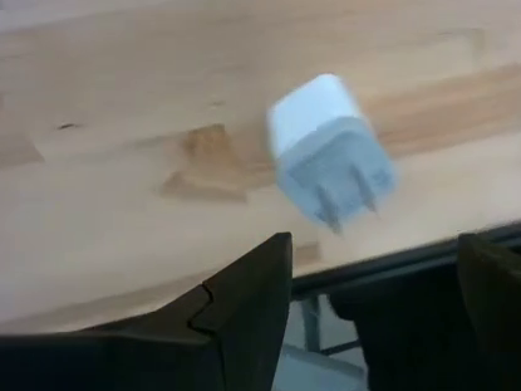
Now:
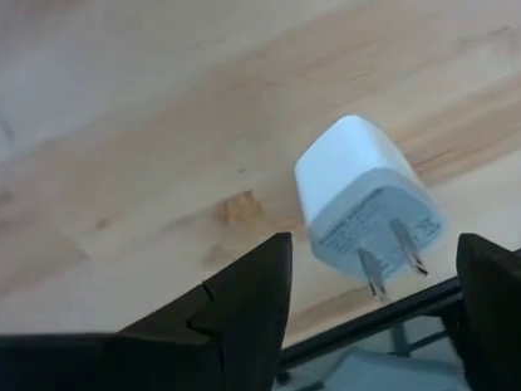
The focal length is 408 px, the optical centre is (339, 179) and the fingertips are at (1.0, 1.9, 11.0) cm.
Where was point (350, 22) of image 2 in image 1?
out of view
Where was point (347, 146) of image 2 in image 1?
[322, 96]
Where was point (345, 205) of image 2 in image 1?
[315, 143]
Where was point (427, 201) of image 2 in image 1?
[384, 156]
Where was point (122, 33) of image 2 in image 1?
out of view
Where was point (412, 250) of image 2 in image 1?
[364, 197]
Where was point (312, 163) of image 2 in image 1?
[288, 106]
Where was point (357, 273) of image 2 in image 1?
[312, 210]
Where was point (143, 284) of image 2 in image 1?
[92, 199]
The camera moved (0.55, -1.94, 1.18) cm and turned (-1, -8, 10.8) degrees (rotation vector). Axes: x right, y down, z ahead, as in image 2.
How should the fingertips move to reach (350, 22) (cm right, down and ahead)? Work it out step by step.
Match in image 1: out of view, so can't triangulate
Estimated depth ≈ 11.2 cm
Right of the camera = (x - centre x) * depth / focal length = (350 - 339) * 11.2 / 408 = 0.3 cm
Down from the camera = (y - centre y) * depth / focal length = (22 - 179) * 11.2 / 408 = -4.3 cm
From the fingertips = (right, down, depth) - fingertips = (0.3, -4.3, 11.2) - (1.0, 1.9, 11.0) = (-0.7, -6.2, 0.2) cm
Would closing now pinch that exact spot? no
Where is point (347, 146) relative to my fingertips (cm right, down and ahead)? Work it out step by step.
Match in image 1: (322, 96)
Lens distortion: small
With the camera's turn undone = (322, 96) rotated by (1, 8, -10.8) degrees = (363, 88)
Parallax in y = 88 - 146 = -58 px
Pixels from centre = 88 - 179 = -91 px
Depth = (focal length * move down - pixels from centre * move ahead) / parallax = (408 * (-1.94) - (-91) * 1.18) / (-58) = (-791.52 - (-107.38)) / (-58) = -684.14 / (-58) = 11.8 cm
Right of the camera = (x - centre x) * depth / focal length = (347 - 339) * 11.8 / 408 = 0.2 cm
Down from the camera = (y - centre y) * depth / focal length = (146 - 179) * 11.8 / 408 = -1.0 cm
From the fingertips = (right, down, depth) - fingertips = (0.2, -1.0, 11.8) - (1.0, 1.9, 11.0) = (-0.8, -2.9, 0.8) cm
Would closing now pinch that exact spot? no
